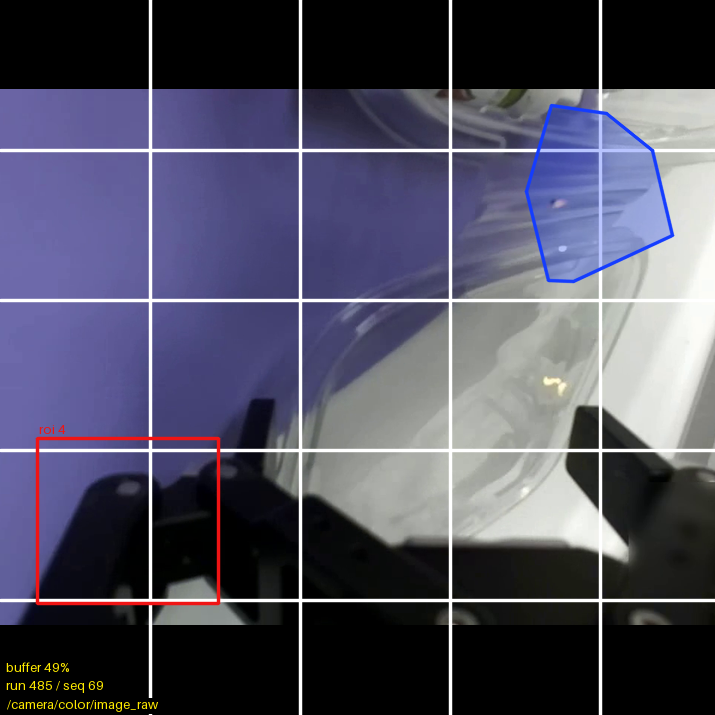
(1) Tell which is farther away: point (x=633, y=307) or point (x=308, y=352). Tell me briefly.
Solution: Point (x=633, y=307), by depth.
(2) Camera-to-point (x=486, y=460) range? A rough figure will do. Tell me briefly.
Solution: I'd estimate 26cm.
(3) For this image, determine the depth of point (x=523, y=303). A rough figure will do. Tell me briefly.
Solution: It's 24cm away.
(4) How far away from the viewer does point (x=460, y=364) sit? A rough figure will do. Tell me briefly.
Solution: 23cm, roughly.
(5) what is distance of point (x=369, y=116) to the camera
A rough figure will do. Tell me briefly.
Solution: It's 17cm away.
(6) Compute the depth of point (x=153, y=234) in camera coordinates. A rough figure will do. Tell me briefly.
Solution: That's 14cm.
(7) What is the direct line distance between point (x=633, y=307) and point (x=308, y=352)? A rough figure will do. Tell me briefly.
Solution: It's about 21cm.
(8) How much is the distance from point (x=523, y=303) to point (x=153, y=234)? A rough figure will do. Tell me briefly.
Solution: That's roughly 16cm.
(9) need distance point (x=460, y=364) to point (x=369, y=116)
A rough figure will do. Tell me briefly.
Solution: 10cm or so.
